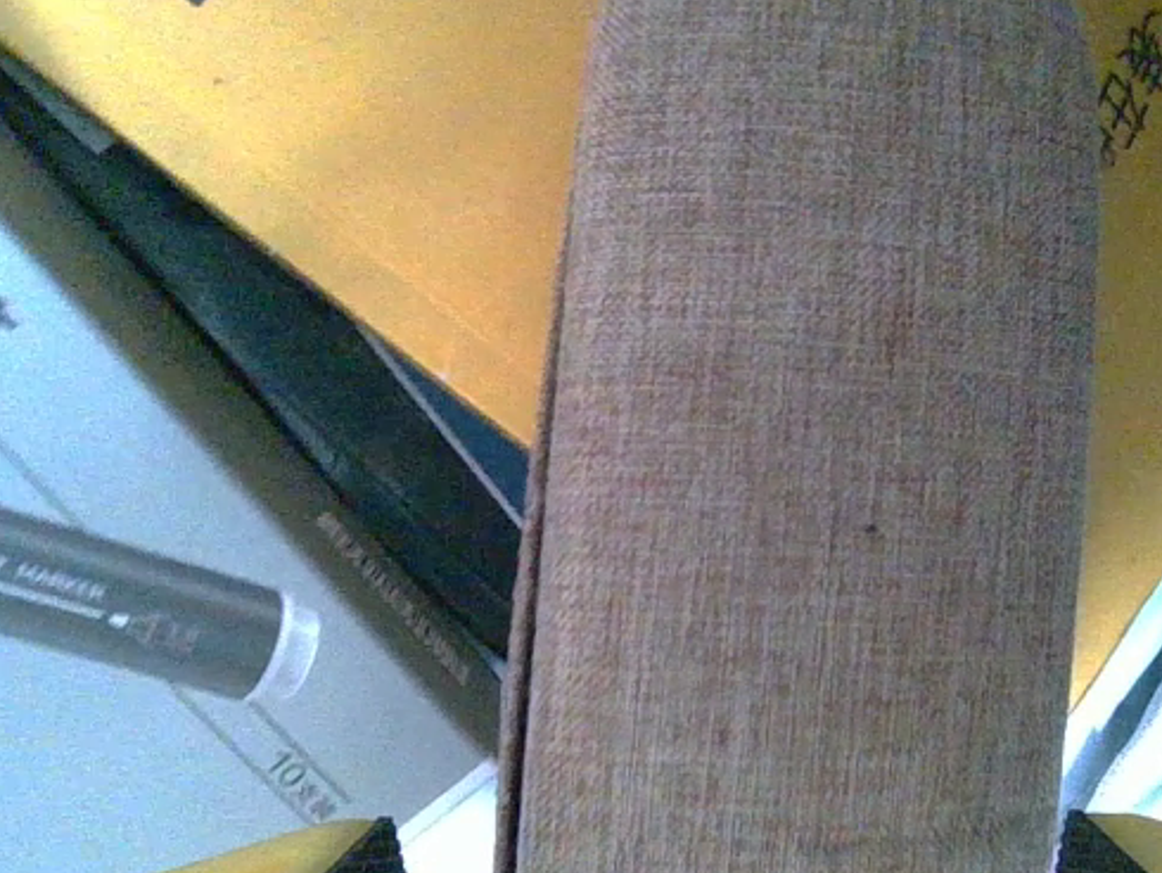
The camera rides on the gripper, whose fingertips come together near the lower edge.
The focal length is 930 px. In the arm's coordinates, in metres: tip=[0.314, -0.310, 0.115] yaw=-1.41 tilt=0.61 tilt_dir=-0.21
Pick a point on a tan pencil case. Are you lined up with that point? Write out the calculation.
Tan pencil case: pixel (802, 546)
Spot straight below the gripper: (732, 859)
Gap right in the picture ≈ 0.003 m
Gap up in the picture ≈ 0.030 m
Picture right, in the arm's axes = (cos(yaw), sin(yaw)) = (cos(-1.41), sin(-1.41)) = (0.160, -0.987)
Picture up, in the arm's axes = (-sin(yaw), cos(yaw)) = (0.987, 0.160)
Move = gap right * picture right + gap up * picture up = 0.003 * (0.160, -0.987) + 0.030 * (0.987, 0.160) = (0.030, 0.002) m
Target = tip + move = (0.314, -0.310) + (0.030, 0.002) = (0.344, -0.308) m
Length of the move = sqrt(0.030^2 + 0.002^2) = 0.030 m
Lined up (within 0.02 m)? 0.030 >= 0.02, so no
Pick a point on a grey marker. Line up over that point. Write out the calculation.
Grey marker: pixel (115, 603)
Spot straight below the gripper: (732, 859)
Gap right in the picture ≈ -0.067 m
Gap up in the picture ≈ 0.027 m
Picture right, in the arm's axes = (cos(yaw), sin(yaw)) = (cos(-1.41), sin(-1.41)) = (0.160, -0.987)
Picture up, in the arm's axes = (-sin(yaw), cos(yaw)) = (0.987, 0.160)
Move = gap right * picture right + gap up * picture up = -0.067 * (0.160, -0.987) + 0.027 * (0.987, 0.160) = (0.016, 0.070) m
Target = tip + move = (0.314, -0.310) + (0.016, 0.070) = (0.330, -0.240) m
Length of the move = sqrt(0.016^2 + 0.070^2) = 0.072 m
Already lined up (within 0.02 m)? 0.072 >= 0.02, so no
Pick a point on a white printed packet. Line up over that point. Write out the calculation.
White printed packet: pixel (91, 760)
Spot straight below the gripper: (732, 859)
Gap right in the picture ≈ -0.069 m
Gap up in the picture ≈ 0.009 m
Picture right, in the arm's axes = (cos(yaw), sin(yaw)) = (cos(-1.41), sin(-1.41)) = (0.160, -0.987)
Picture up, in the arm's axes = (-sin(yaw), cos(yaw)) = (0.987, 0.160)
Move = gap right * picture right + gap up * picture up = -0.069 * (0.160, -0.987) + 0.009 * (0.987, 0.160) = (-0.002, 0.070) m
Target = tip + move = (0.314, -0.310) + (-0.002, 0.070) = (0.312, -0.240) m
Length of the move = sqrt((-0.002)^2 + 0.070^2) = 0.070 m
Already lined up (within 0.02 m)? 0.070 >= 0.02, so no
